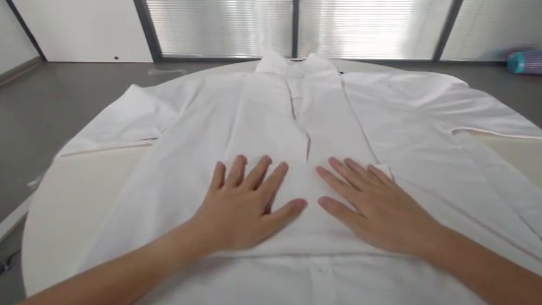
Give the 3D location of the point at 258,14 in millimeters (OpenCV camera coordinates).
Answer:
(-219, -2947, 4597)

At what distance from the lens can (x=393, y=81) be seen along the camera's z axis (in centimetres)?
65.0

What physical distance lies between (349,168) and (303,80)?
0.291 metres

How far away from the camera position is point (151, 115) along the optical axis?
1.893ft

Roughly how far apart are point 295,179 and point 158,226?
17.8 centimetres

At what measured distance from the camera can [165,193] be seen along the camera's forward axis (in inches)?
17.85

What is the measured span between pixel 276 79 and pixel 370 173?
33.6 cm

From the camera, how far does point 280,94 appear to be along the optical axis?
1.996ft

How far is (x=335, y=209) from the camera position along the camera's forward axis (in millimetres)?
391

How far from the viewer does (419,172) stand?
0.458m

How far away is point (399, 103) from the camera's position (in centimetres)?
57.9

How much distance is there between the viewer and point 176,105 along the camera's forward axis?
0.594 metres

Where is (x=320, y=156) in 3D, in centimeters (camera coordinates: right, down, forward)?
(7.3, 0.6, 47.9)

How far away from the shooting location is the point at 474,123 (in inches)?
21.19

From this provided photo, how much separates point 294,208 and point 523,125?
18.38 inches

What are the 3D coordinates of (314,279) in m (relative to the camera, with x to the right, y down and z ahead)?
(0.043, 0.158, 0.364)
